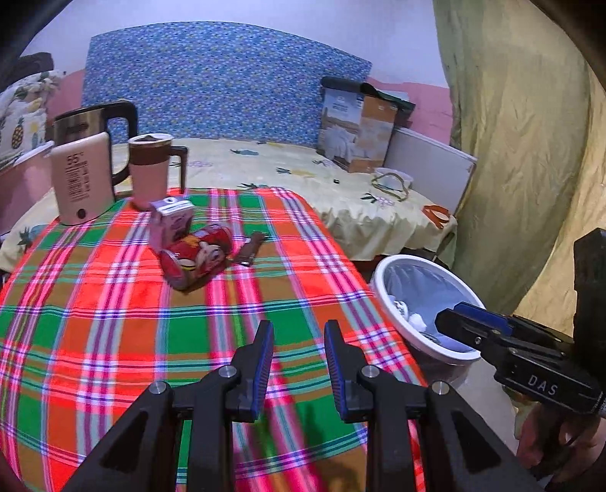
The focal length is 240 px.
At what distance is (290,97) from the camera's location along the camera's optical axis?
133.3 centimetres

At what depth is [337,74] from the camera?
1333 millimetres

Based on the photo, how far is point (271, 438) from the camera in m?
0.135

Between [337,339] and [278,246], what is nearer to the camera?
[337,339]

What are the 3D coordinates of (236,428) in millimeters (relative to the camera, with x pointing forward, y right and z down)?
(135, -52, 139)

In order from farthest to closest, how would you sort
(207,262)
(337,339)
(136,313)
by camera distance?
(207,262) → (136,313) → (337,339)

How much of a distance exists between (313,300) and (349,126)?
1265mm

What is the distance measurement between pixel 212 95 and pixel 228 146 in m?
0.362

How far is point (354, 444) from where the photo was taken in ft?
0.457

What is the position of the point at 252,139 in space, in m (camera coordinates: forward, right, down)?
(1.413, -0.328, -0.703)

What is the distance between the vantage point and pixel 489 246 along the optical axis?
2.735 ft

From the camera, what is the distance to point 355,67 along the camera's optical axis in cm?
133.6

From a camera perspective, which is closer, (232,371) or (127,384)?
(232,371)

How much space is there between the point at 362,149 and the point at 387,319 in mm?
1252

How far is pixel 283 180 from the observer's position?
0.888 metres

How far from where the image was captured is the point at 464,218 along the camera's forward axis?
99.9 cm

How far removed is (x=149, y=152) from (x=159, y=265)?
0.209 meters

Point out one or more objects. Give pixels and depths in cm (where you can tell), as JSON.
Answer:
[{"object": "kettle", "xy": [80, 182]}, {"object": "desk", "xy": [112, 323], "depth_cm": 17.5}, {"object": "small purple carton", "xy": [169, 224], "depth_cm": 25.4}, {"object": "mug", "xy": [150, 170], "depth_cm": 33.7}, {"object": "dark wrapper", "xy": [250, 248], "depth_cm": 32.0}, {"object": "red can", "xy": [196, 258], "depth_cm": 23.8}]
